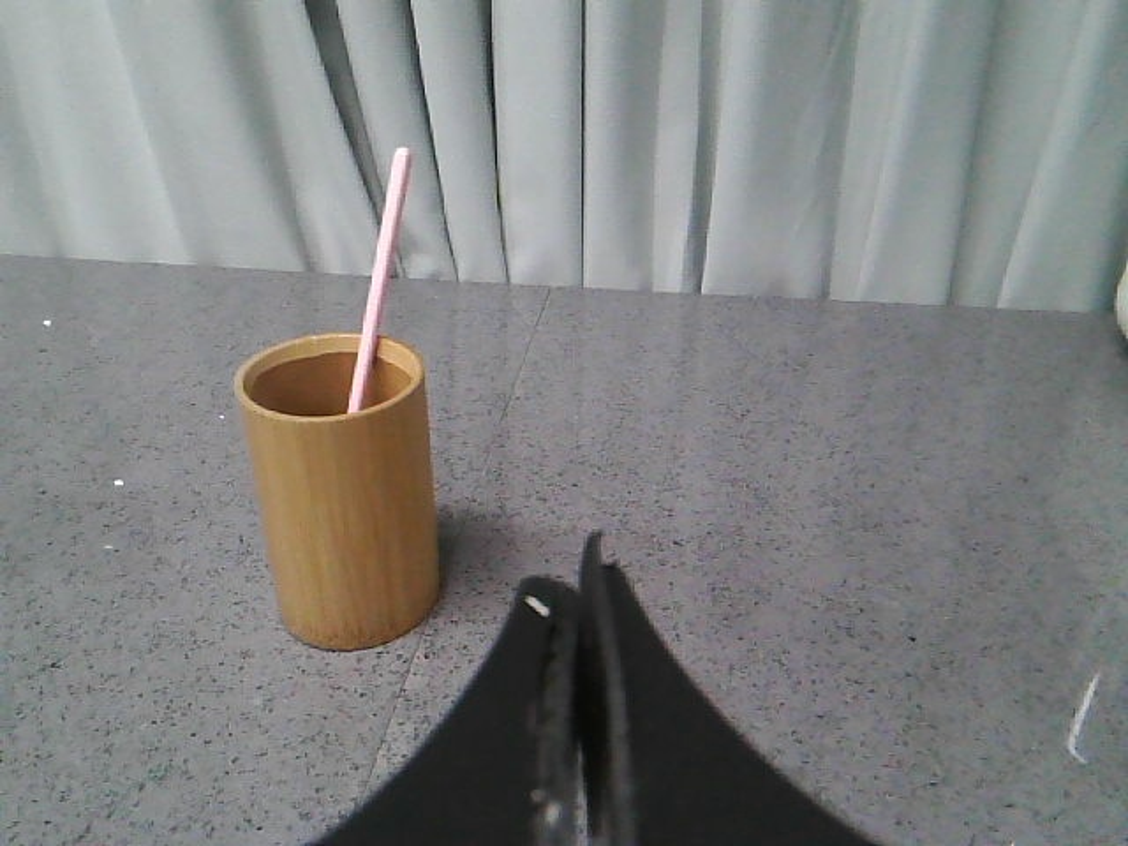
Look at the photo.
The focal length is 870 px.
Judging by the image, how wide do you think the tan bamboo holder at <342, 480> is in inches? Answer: 3.0
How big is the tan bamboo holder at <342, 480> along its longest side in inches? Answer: 5.9
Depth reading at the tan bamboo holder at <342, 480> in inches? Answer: 14.5
